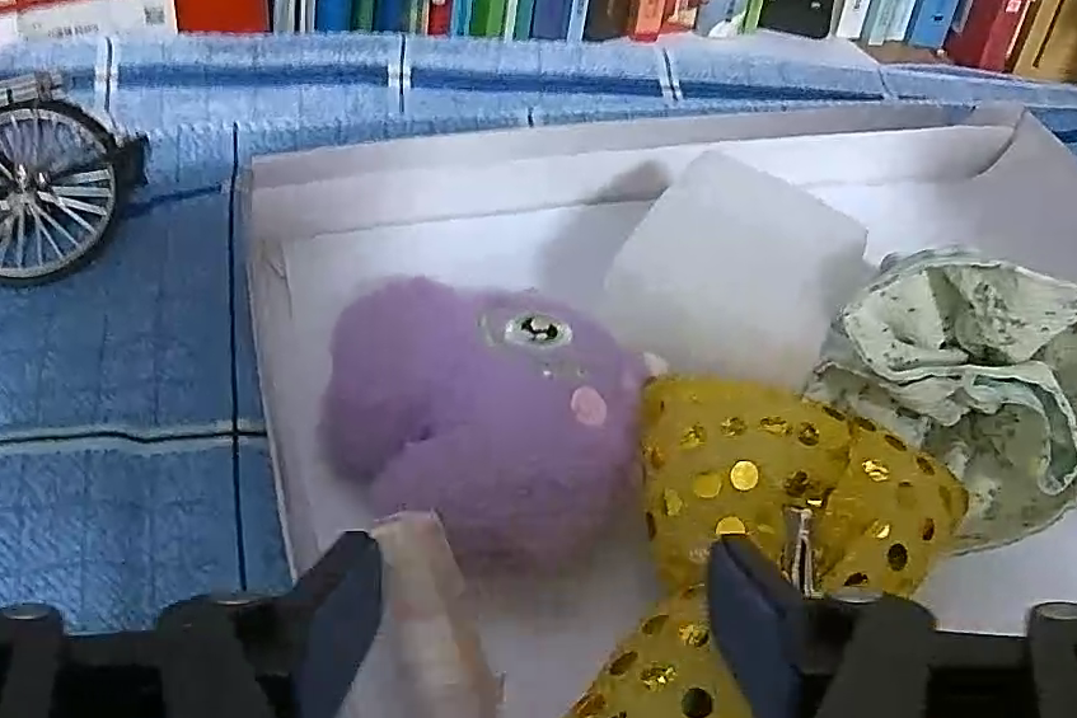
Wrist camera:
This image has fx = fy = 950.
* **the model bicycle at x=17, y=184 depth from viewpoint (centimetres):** 26.5
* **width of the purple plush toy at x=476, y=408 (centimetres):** 7.0
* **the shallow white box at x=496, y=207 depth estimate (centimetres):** 28.6
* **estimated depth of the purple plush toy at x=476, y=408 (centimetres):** 20.7
